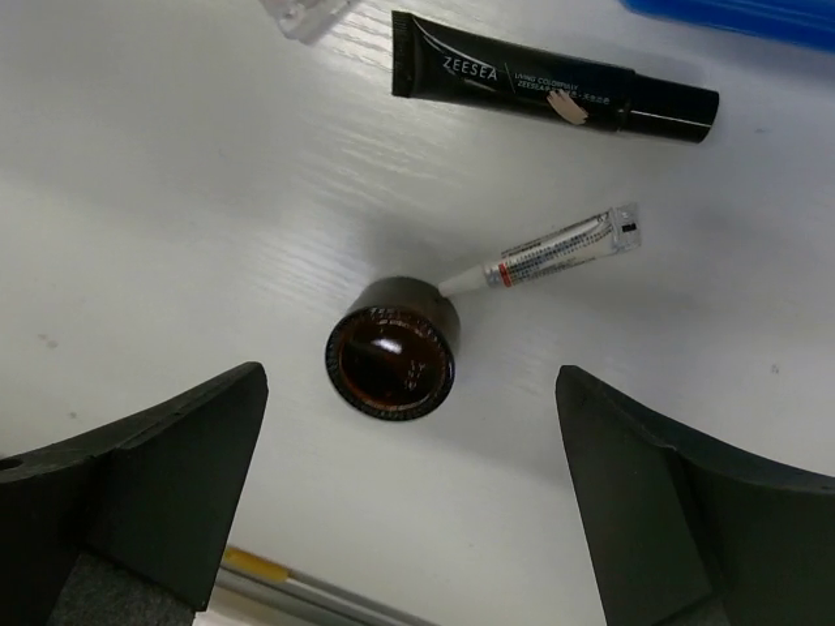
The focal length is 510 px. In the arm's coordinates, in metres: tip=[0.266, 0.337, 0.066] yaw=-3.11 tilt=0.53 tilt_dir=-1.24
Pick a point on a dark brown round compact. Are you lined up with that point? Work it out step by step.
Dark brown round compact: at (389, 361)
Spot straight below the gripper: (423, 343)
Gap right in the image ≈ -0.011 m
Gap up in the image ≈ -0.008 m
Image right, in the arm's axes = (cos(yaw), sin(yaw)) = (cos(-3.11), sin(-3.11)) = (-1.000, -0.032)
Image up, in the arm's axes = (-sin(yaw), cos(yaw)) = (0.032, -1.000)
Move = gap right × image right + gap up × image up = -0.011 × (-1.000, -0.032) + (-0.008) × (0.032, -1.000) = (0.011, 0.008) m
New position = tip + move = (0.266, 0.337) + (0.011, 0.008) = (0.277, 0.345) m
Distance to move = √(0.011² + 0.008²) = 0.014 m
Lined up (within 0.02 m)? 0.014 < 0.02, so yes
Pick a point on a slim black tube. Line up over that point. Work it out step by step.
Slim black tube: at (445, 64)
Spot straight below the gripper: (423, 343)
Gap right in the image ≈ 0.005 m
Gap up in the image ≈ 0.085 m
Image right, in the arm's axes = (cos(yaw), sin(yaw)) = (cos(-3.11), sin(-3.11)) = (-1.000, -0.032)
Image up, in the arm's axes = (-sin(yaw), cos(yaw)) = (0.032, -1.000)
Move = gap right × image right + gap up × image up = 0.005 × (-1.000, -0.032) + 0.085 × (0.032, -1.000) = (-0.002, -0.085) m
New position = tip + move = (0.266, 0.337) + (-0.002, -0.085) = (0.264, 0.252) m
Distance to move = √((-0.002)² + (-0.085)²) = 0.085 m
Lined up before moving (within 0.02 m)? 0.085 ≥ 0.02, so no
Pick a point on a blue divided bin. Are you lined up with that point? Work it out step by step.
Blue divided bin: at (804, 22)
Spot straight below the gripper: (423, 343)
Gap right in the image ≈ 0.099 m
Gap up in the image ≈ 0.093 m
Image right, in the arm's axes = (cos(yaw), sin(yaw)) = (cos(-3.11), sin(-3.11)) = (-1.000, -0.032)
Image up, in the arm's axes = (-sin(yaw), cos(yaw)) = (0.032, -1.000)
Move = gap right × image right + gap up × image up = 0.099 × (-1.000, -0.032) + 0.093 × (0.032, -1.000) = (-0.096, -0.096) m
New position = tip + move = (0.266, 0.337) + (-0.096, -0.096) = (0.170, 0.241) m
Distance to move = √((-0.096)² + (-0.096)²) = 0.136 m
Lined up (within 0.02 m)? 0.136 ≥ 0.02, so no
